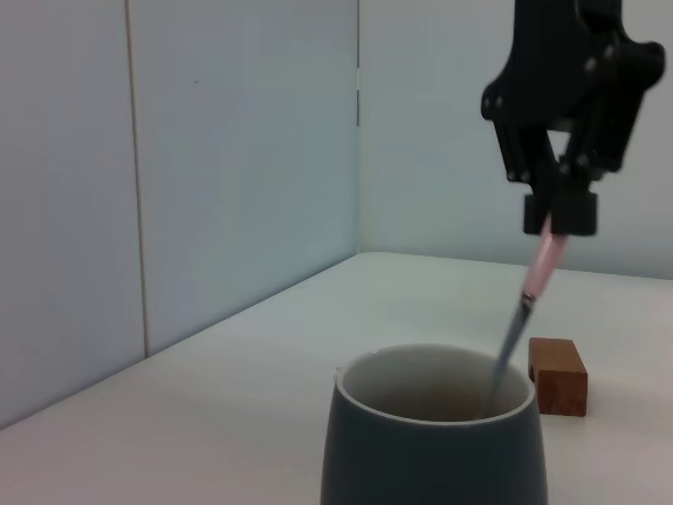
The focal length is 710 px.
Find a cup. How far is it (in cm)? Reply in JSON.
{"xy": [434, 450], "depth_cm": 23.9}
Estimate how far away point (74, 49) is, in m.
0.460
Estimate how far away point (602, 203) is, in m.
0.780
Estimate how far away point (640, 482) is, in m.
0.367
